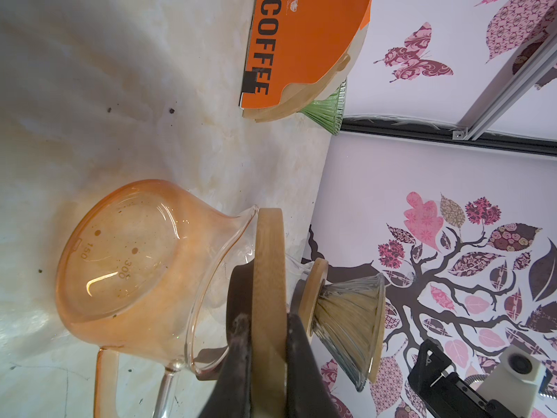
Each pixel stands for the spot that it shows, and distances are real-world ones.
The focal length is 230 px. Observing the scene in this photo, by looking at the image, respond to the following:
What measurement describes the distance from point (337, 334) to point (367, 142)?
770mm

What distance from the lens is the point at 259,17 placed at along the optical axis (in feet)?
0.776

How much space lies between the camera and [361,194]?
2.771 feet

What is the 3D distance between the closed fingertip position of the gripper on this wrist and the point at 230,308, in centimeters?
2.2

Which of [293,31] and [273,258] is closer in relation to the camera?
[273,258]

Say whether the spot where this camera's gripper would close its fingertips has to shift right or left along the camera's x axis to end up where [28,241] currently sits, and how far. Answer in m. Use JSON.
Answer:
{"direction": "left", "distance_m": 0.116}

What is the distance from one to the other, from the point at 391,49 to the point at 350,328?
62.1 cm

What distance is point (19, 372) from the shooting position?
0.387 feet

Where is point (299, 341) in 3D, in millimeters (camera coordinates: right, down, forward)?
(7, 41, 79)

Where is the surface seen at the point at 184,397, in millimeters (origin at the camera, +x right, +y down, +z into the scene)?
(-113, 209, 280)

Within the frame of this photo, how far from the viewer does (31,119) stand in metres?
0.099

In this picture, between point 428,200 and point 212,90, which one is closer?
point 212,90

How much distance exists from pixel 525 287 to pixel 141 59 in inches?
38.87

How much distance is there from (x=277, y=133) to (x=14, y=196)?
313 millimetres

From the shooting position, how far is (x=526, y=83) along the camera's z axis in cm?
51.8

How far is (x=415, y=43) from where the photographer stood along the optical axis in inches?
21.47

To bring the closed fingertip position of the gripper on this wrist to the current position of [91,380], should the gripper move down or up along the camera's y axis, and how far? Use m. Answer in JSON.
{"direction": "down", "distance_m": 0.063}

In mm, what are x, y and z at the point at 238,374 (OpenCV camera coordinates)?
(-11, 42, 65)

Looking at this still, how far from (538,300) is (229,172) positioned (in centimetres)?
90.3

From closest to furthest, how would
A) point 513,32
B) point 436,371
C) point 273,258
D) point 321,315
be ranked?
point 273,258
point 321,315
point 436,371
point 513,32

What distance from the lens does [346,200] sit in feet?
2.803

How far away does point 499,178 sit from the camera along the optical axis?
747 mm

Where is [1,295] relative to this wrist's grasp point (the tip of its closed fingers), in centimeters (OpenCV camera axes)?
(-12.4, -0.9, 0.8)

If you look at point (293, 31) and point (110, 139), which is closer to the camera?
point (110, 139)

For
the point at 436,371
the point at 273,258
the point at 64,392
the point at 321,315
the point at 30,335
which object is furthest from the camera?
the point at 436,371

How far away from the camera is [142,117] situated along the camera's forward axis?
0.148m
